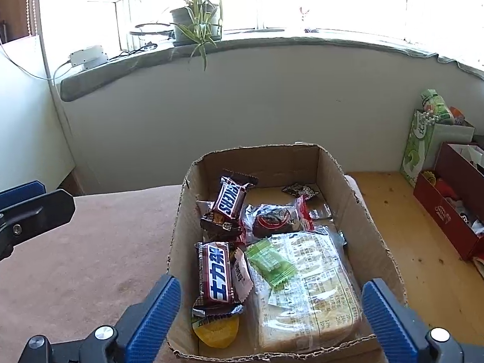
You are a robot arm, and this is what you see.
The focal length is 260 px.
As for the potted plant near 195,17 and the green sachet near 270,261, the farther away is the potted plant.
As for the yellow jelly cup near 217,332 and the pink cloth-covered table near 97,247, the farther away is the pink cloth-covered table.
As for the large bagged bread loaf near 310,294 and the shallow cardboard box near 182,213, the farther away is the shallow cardboard box.
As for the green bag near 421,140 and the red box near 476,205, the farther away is the green bag.
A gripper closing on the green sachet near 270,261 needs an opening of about 2.4 cm.
